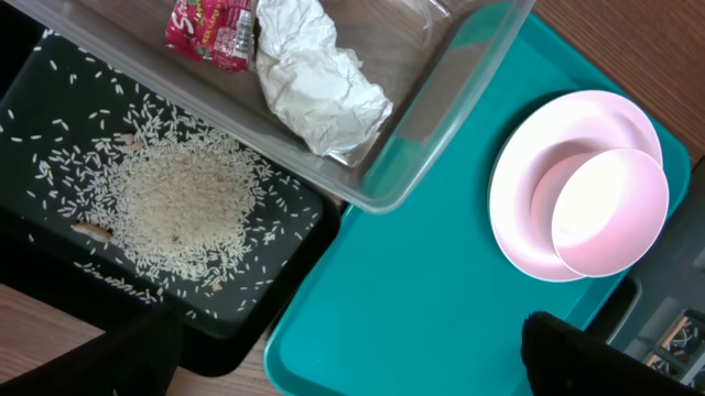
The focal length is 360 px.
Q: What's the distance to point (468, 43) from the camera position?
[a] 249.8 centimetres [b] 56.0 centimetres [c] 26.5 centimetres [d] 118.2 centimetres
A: [c] 26.5 centimetres
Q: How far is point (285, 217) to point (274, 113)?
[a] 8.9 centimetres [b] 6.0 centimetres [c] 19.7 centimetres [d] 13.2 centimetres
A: [a] 8.9 centimetres
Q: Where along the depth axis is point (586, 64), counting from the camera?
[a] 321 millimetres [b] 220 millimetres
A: [a] 321 millimetres
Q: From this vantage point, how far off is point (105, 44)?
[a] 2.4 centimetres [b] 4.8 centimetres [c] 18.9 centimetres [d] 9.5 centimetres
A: [c] 18.9 centimetres
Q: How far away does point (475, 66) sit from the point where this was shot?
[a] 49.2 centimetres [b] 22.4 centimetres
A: [b] 22.4 centimetres
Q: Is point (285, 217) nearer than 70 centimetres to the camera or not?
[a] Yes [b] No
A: [a] Yes
